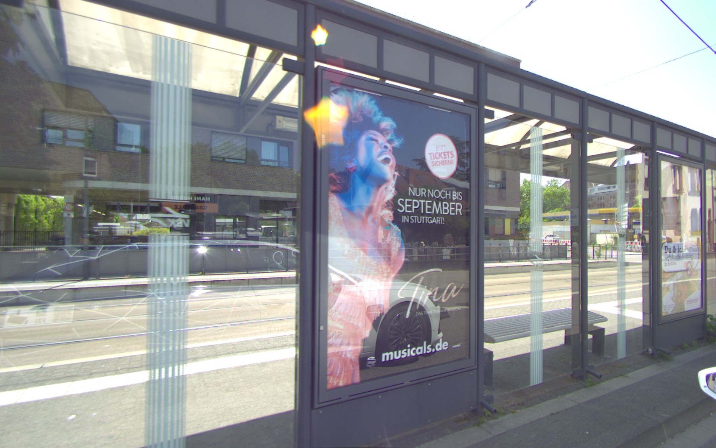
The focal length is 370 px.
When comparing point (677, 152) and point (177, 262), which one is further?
point (177, 262)

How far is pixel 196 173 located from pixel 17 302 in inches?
537

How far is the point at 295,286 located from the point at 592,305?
24.5 ft

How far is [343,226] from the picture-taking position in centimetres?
218

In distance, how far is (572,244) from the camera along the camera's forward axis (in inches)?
136

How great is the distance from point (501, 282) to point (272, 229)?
17.2 m

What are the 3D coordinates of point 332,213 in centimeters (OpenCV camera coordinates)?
(-16, -7, 215)

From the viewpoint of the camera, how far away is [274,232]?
25.1 meters

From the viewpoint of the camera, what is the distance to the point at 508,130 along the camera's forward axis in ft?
17.8

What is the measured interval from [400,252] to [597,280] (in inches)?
521

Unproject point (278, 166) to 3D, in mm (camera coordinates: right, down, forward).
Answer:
(-5196, -3640, 23168)

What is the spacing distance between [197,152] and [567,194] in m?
21.1

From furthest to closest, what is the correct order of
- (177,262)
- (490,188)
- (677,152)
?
(490,188) > (177,262) > (677,152)

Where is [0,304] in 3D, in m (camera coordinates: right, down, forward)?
(-7.77, 1.60, 7.91)

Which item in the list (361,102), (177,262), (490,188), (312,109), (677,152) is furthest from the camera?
(490,188)

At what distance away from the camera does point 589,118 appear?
352 centimetres

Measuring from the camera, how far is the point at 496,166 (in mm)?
5482

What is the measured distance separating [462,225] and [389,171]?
71 centimetres

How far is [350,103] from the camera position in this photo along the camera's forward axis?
87.0 inches

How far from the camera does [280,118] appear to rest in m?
3.85

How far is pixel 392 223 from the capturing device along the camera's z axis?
7.58ft

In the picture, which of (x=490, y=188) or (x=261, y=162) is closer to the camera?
(x=261, y=162)

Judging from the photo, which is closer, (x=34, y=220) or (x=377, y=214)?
(x=377, y=214)
